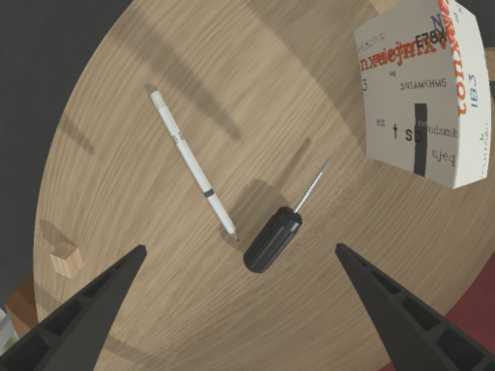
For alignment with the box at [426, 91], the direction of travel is right.
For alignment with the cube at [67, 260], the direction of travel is left.
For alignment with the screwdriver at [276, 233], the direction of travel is right.
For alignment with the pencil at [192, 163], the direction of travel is left.
